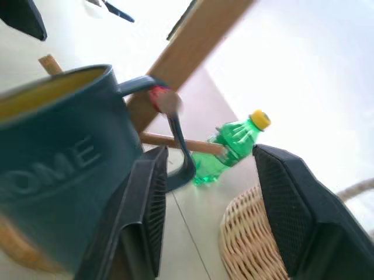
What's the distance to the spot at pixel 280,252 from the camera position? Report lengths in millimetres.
The depth is 75 millimetres.
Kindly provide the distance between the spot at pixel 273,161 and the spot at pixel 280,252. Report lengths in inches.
Estimated: 1.2 inches.
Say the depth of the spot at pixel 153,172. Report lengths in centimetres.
It's about 7.3 centimetres away.
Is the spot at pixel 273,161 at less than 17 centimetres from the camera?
yes
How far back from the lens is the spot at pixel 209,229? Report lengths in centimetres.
29.9 centimetres, roughly.
